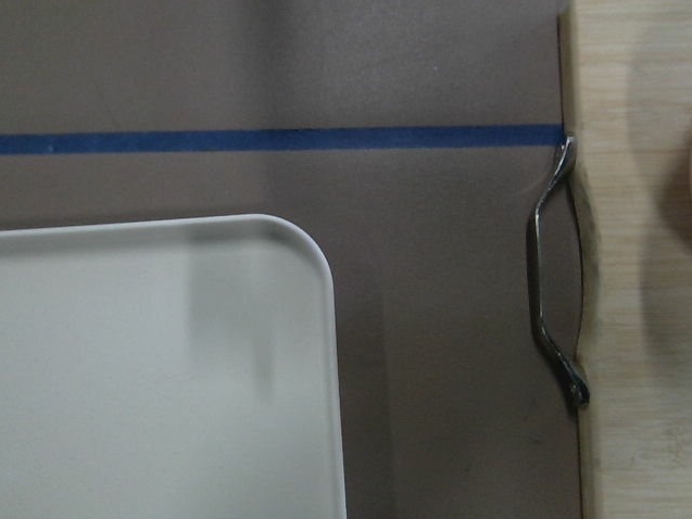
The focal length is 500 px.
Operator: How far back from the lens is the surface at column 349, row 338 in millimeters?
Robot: 227 mm
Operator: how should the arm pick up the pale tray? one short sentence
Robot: Grip it by the raised rim and keep it level as you lift.
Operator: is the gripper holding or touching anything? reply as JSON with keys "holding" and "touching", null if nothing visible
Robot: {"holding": null, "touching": null}
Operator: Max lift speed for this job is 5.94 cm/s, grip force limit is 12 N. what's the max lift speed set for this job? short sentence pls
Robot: The max lift speed is 5.94 cm/s.
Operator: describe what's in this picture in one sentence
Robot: A view of a brown surface with a strip of blue tape across it, a pale rounded-corner tray at lower left, and a light wooden board with a metal handle on the right.
